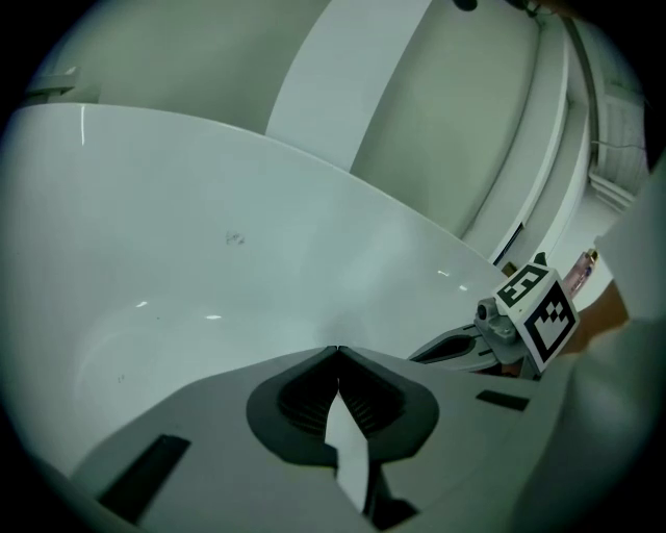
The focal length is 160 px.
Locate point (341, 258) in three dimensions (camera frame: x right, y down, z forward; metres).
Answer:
(0.020, -0.021, 0.399)

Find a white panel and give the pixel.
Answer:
(344,74)

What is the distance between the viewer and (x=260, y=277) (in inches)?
14.41

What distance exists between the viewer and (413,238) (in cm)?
39.9

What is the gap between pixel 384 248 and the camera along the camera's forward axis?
404 mm

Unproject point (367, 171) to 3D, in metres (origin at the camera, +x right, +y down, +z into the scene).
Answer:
(0.116, -0.331, 0.488)

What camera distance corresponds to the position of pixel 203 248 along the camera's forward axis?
287 millimetres

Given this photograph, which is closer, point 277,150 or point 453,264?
point 277,150

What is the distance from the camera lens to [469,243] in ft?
2.381

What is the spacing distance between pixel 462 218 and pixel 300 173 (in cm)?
83.7

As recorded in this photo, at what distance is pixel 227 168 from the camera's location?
0.233 metres

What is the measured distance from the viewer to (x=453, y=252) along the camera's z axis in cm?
39.4

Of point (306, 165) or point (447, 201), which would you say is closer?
point (306, 165)

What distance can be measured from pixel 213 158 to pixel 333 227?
28.5cm

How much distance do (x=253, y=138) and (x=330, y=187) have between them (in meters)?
0.179

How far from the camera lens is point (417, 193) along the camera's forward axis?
559 mm

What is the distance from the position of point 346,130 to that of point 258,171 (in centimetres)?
20.9

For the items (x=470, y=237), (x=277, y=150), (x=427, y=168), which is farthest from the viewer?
(x=470, y=237)
